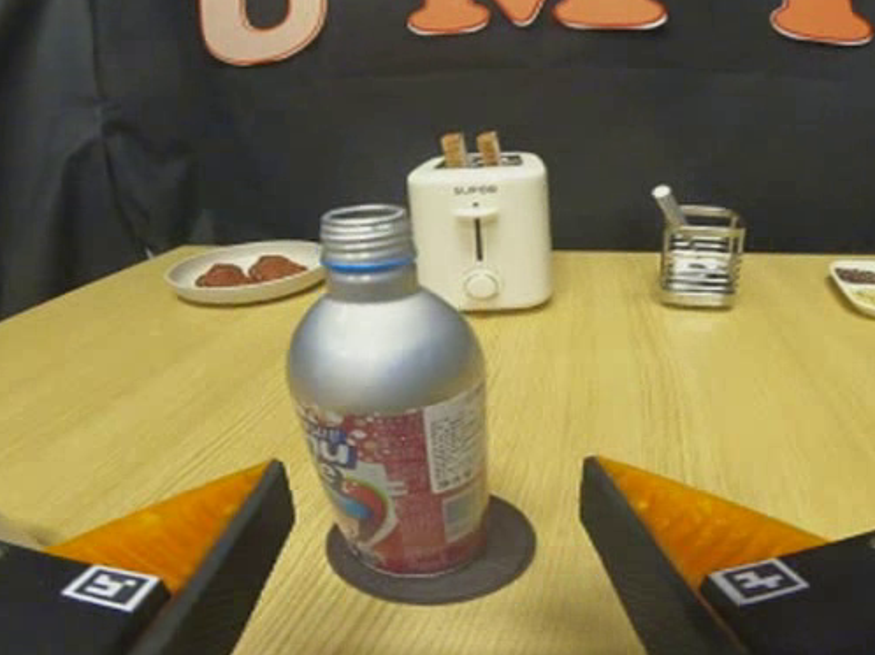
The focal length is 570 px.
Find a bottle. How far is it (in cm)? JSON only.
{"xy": [389, 399], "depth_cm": 18.6}
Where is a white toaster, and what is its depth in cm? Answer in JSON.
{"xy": [480, 229], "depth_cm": 57.4}
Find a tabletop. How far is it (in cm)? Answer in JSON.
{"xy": [860, 445], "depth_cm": 27.6}
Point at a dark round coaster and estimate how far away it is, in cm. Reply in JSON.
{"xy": [506, 552], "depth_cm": 25.0}
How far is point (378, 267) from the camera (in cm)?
18.7
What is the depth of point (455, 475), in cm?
20.8
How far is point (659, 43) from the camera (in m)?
0.719
